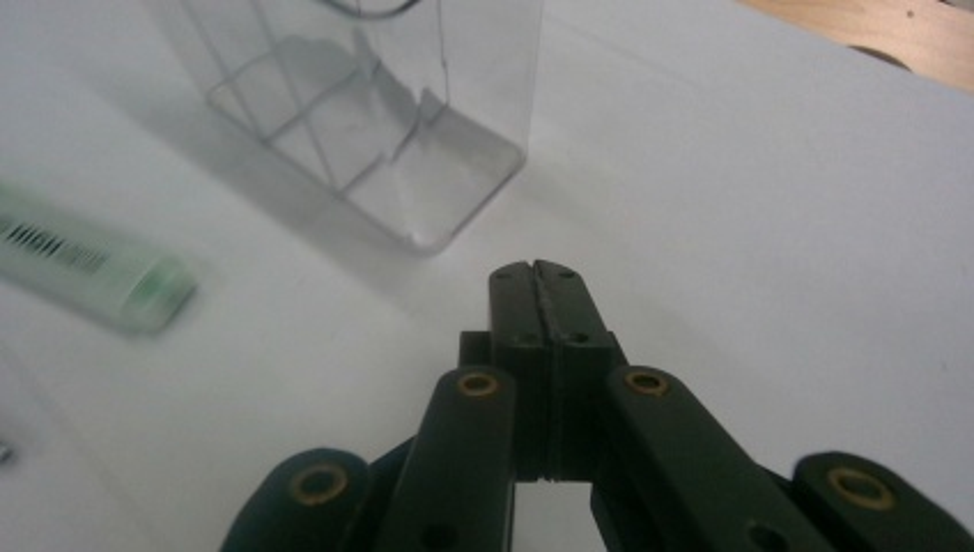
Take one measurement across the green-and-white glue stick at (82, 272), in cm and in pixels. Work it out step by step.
Physical size ≈ 2.5 cm
Edge pixels: (70, 303), (100, 229)
Size in the image = √((100 − 70)² + (303 − 229)²) = 80 px
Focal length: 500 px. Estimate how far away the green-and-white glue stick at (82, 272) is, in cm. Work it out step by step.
Distance = focal length × physical size ÷ size in the image = 500 × 2.5 ÷ 80 = 15.6 cm
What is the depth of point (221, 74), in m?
0.173
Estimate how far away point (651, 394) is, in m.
0.069
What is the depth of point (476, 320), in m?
0.155
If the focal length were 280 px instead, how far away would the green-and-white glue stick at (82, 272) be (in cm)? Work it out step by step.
Distance = focal length × physical size ÷ size in the image = 280 × 2.5 ÷ 80 = 8.8 cm
